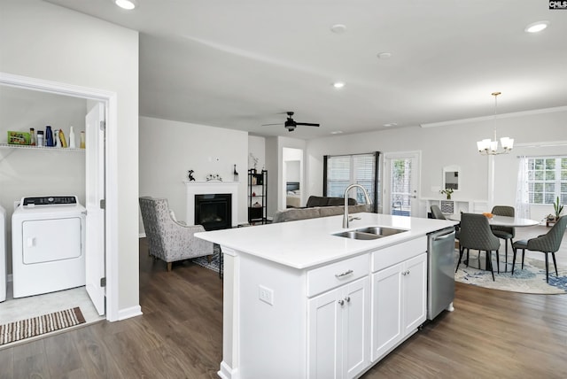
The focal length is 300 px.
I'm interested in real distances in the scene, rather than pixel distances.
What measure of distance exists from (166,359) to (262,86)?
11.5 feet

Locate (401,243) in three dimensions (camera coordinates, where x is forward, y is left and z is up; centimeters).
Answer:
(228, -90, -41)

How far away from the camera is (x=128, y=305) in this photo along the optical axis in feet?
9.16

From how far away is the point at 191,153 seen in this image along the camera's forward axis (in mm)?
7164

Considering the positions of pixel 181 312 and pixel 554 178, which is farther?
pixel 554 178

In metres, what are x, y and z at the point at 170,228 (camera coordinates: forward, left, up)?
(4.17, 1.57, -0.54)

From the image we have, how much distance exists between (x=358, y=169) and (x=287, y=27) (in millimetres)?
6300

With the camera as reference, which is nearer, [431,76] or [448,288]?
[448,288]

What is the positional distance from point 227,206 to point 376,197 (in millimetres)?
3915

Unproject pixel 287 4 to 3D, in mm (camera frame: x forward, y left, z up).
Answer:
(2301, -31, 1414)

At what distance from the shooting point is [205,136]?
7414 mm

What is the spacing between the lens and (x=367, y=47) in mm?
3023

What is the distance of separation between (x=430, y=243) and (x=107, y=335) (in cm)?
283

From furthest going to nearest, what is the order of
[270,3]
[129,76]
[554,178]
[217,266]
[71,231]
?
[554,178], [217,266], [71,231], [129,76], [270,3]

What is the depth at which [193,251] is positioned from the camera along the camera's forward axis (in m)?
4.45

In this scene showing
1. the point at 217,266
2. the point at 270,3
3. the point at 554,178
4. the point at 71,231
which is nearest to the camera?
the point at 270,3

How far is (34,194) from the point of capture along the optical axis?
384 cm

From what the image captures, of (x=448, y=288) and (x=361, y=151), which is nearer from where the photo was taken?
(x=448, y=288)

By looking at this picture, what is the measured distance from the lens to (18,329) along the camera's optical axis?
8.36 feet

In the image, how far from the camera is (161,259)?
4.33 m

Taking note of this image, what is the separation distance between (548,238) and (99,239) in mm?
5195

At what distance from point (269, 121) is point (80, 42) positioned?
15.4ft

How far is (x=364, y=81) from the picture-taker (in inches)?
161
